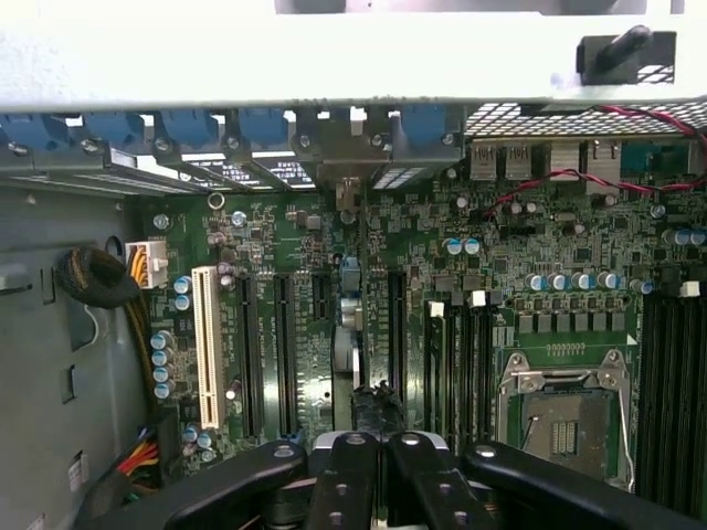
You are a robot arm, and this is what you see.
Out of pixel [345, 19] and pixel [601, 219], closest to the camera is pixel [345, 19].
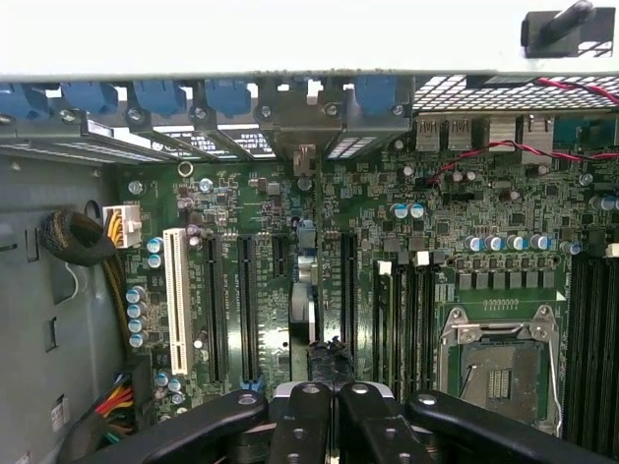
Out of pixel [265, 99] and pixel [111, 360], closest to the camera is pixel [265, 99].
